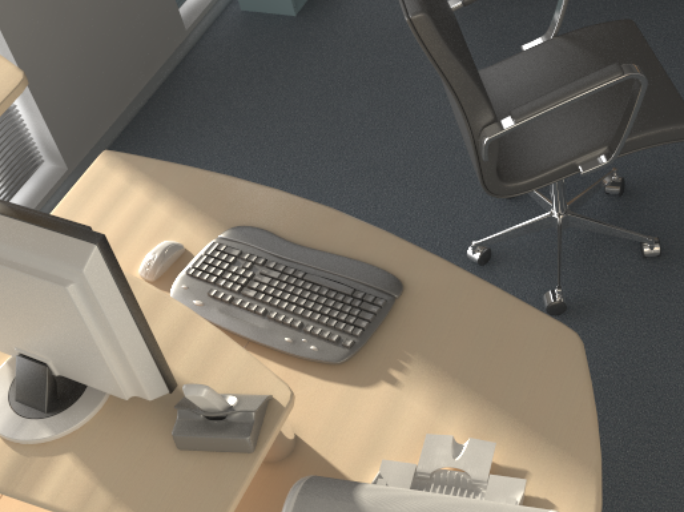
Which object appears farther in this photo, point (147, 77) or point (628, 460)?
point (147, 77)

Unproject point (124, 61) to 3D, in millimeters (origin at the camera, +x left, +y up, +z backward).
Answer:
(772, 690, -4186)

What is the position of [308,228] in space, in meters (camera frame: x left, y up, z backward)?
(0.07, 0.06, -2.57)

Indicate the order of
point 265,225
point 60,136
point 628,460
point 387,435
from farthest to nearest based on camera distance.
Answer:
1. point 60,136
2. point 628,460
3. point 265,225
4. point 387,435

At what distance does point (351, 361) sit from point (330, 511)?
45 cm

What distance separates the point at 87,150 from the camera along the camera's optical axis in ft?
13.4

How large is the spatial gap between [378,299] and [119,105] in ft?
7.02

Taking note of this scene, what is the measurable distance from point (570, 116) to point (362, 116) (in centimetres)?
115

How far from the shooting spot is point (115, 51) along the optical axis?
13.5 feet

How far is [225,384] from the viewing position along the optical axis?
2.10 m

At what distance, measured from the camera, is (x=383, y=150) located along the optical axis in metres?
3.83

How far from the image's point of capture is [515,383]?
217 cm

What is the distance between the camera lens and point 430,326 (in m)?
2.30

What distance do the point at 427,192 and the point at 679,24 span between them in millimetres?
1116

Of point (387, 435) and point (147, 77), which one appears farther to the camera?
point (147, 77)

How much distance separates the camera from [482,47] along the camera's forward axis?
412 cm

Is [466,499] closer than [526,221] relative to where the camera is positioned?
Yes

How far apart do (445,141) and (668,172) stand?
723mm

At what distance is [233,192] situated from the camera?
2.71 meters

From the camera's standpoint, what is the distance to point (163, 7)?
4324 millimetres

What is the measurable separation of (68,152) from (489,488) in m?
2.44

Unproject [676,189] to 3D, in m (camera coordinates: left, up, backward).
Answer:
(-0.99, 0.20, -3.44)

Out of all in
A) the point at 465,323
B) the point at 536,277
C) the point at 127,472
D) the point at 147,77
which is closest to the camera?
the point at 127,472
